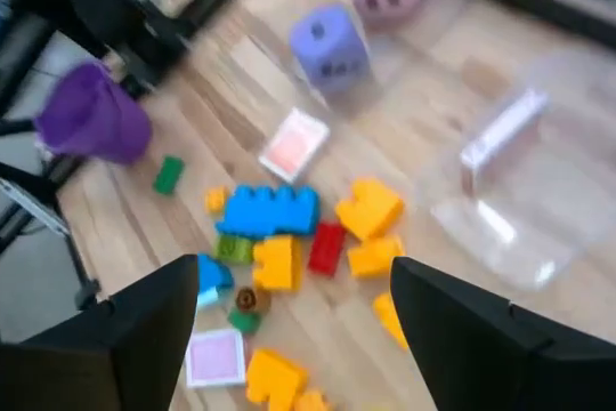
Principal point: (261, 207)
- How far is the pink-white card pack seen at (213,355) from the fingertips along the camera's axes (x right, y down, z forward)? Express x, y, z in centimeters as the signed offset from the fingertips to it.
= (-7.4, 17.4, 37.5)
